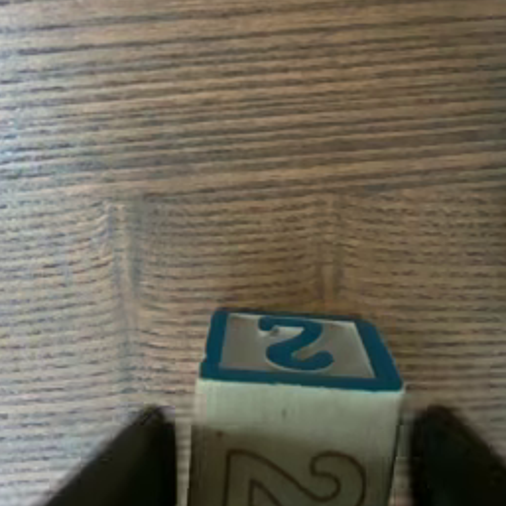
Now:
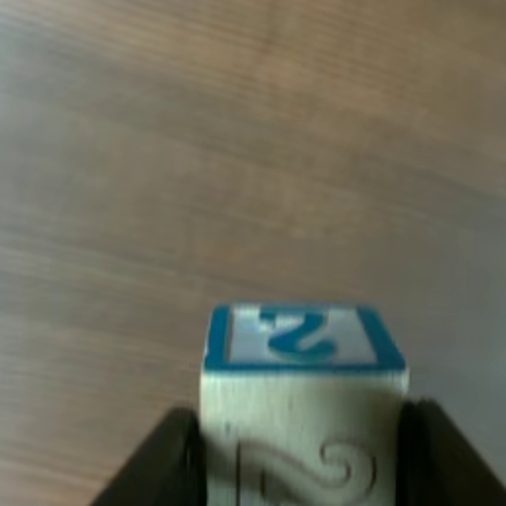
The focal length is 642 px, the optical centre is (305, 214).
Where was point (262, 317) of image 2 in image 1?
on the gripper
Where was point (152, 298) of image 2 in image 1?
out of view
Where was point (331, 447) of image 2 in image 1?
moved
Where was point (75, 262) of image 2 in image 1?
out of view
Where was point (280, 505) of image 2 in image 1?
moved
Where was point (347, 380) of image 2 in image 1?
moved
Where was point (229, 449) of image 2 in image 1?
moved
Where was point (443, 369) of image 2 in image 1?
out of view
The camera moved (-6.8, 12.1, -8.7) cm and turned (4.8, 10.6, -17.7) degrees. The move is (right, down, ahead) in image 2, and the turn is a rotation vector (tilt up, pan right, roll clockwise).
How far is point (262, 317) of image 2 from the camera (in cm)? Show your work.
In image 1: it moves with the camera, so can't triangulate
Depth by eye ≈ 10.3 cm
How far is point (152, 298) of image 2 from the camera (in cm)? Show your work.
In image 1: out of view, so can't triangulate
Depth by eye ≈ 20.3 cm
